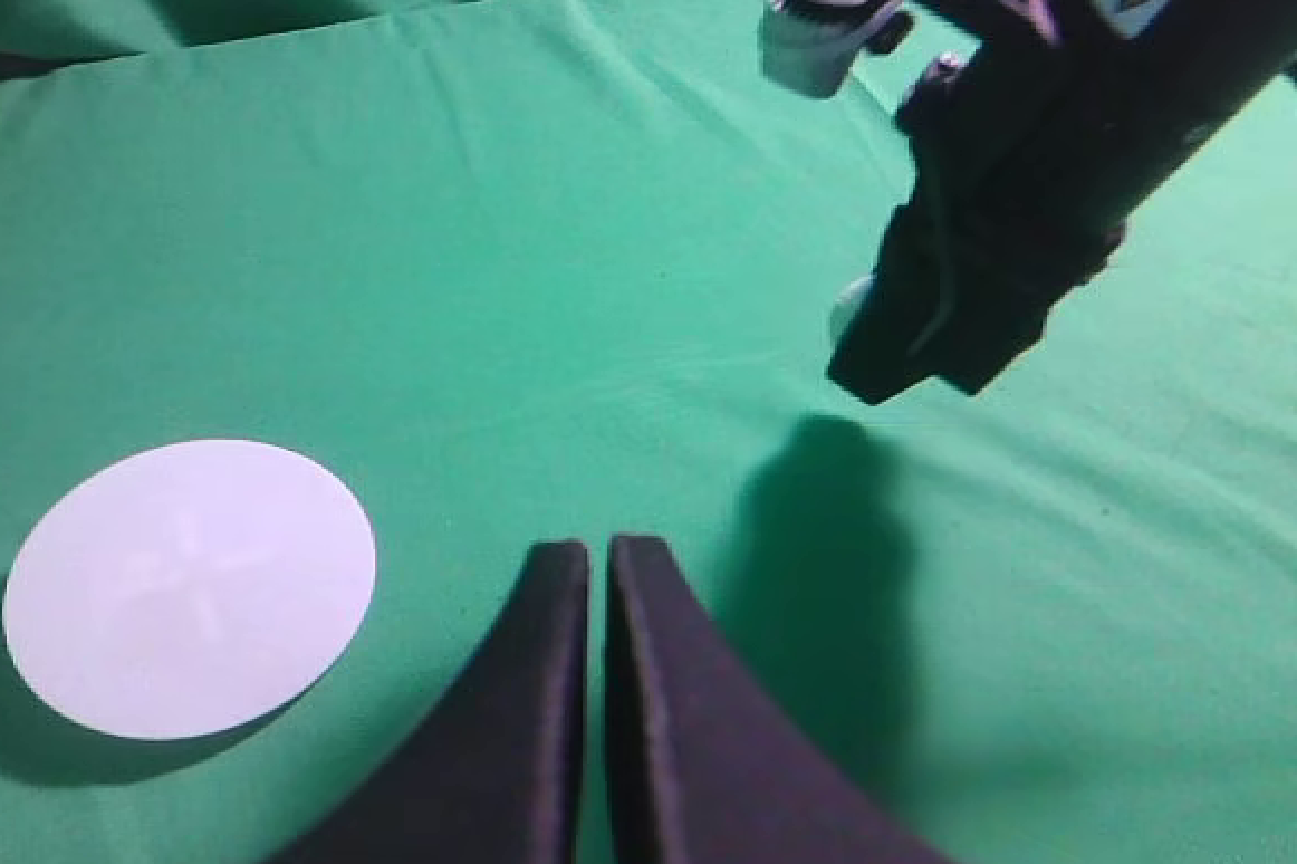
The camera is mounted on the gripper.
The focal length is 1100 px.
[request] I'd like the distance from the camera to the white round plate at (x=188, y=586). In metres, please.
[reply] 0.372 m
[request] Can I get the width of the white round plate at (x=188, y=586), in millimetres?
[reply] 118 mm
